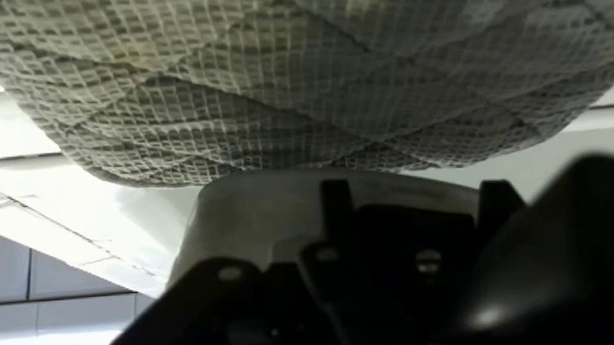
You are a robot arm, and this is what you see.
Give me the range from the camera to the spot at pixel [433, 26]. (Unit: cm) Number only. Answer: 16
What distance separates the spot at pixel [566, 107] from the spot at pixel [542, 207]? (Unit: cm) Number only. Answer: 14
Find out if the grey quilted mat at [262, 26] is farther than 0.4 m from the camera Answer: no
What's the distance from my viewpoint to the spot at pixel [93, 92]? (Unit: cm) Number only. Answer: 18
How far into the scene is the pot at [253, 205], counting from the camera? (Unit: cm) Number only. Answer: 20
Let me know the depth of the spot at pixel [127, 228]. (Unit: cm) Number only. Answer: 39
